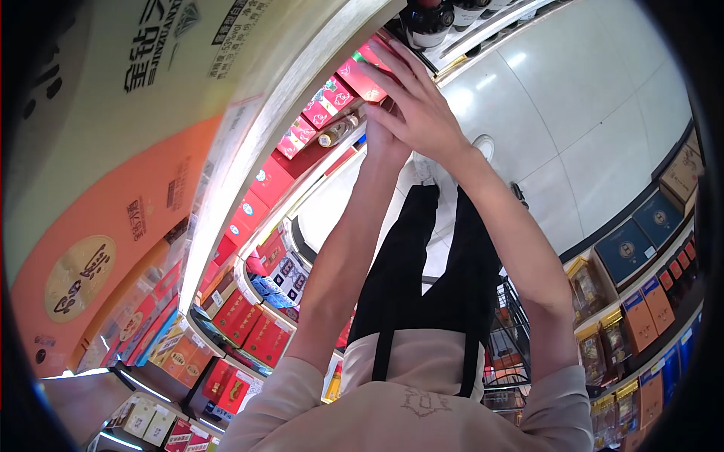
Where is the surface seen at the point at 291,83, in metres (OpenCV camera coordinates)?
(-0.047, -0.100, 0.135)

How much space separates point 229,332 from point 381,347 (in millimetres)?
879

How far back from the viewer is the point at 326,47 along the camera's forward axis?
4.52 inches

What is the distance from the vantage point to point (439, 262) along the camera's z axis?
3.985 ft

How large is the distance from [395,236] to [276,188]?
15.91 inches

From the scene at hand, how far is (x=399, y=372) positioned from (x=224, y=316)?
92.8 cm

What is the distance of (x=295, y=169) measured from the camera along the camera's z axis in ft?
1.31

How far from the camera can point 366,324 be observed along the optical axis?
51.2cm

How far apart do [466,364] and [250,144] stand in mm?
512

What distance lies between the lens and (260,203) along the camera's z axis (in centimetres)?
42.8

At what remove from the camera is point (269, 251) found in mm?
1185

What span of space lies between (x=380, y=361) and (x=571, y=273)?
1.30m

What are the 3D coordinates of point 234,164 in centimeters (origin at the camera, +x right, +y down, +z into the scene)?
(-11.8, -5.9, 19.2)

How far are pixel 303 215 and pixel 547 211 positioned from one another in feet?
4.62

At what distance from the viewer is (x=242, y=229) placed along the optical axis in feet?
1.61

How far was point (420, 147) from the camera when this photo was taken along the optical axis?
280 millimetres

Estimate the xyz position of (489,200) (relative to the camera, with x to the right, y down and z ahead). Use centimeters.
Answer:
(16.0, -3.2, 25.1)

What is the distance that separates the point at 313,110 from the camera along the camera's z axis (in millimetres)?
317
